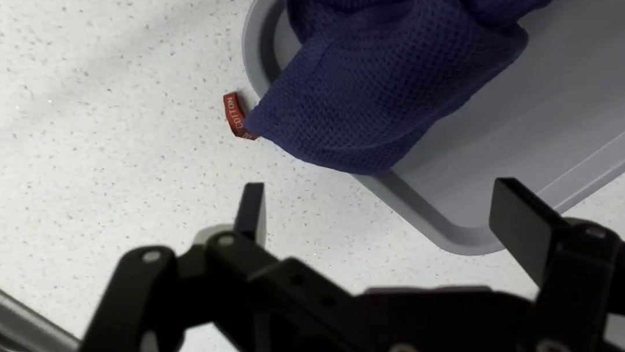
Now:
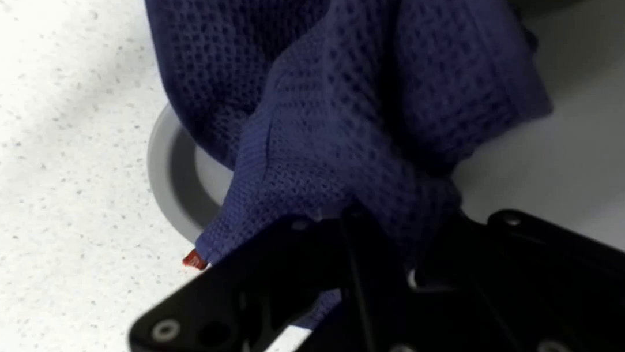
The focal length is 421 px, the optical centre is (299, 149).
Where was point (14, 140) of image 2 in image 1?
[127, 0]
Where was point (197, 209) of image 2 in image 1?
[271, 74]
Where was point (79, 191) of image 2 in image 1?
[172, 52]
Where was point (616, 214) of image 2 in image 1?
[576, 112]
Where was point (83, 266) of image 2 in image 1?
[161, 122]
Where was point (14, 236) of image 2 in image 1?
[108, 89]
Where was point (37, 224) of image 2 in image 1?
[130, 80]
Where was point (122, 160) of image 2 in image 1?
[213, 28]
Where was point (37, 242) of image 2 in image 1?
[127, 96]
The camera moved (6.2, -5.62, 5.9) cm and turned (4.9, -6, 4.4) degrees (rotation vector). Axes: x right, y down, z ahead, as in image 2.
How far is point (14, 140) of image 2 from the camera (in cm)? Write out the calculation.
Match in image 1: (127, 0)
Lens distortion: small
Corrected for the turn = (127, 0) rotated by (-4.9, 6, -4.4) degrees = (171, 55)
Disparity in x = 171 - 14 = 157 px
Pixels from centre = 171 - 299 = -128 px
Depth = (focal length × move right - pixels from centre × move ahead) / disparity = (421 × 6.2 - (-128) × 5.9) / 157 = (2610.2 - (-755.2)) / 157 = 3365.4 / 157 = 21.4 cm
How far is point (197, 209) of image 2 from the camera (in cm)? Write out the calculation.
Match in image 1: (271, 74)
Lens distortion: small
Corrected for the turn = (271, 74) rotated by (-4.9, 6, -4.4) degrees = (311, 111)
Disparity in x = 311 - 197 = 114 px
Pixels from centre = 311 - 299 = 12 px
Depth = (focal length × move right - pixels from centre × move ahead) / disparity = (421 × 6.2 - 12 × 5.9) / 114 = (2610.2 - 70.8) / 114 = 2539.4 / 114 = 22.3 cm
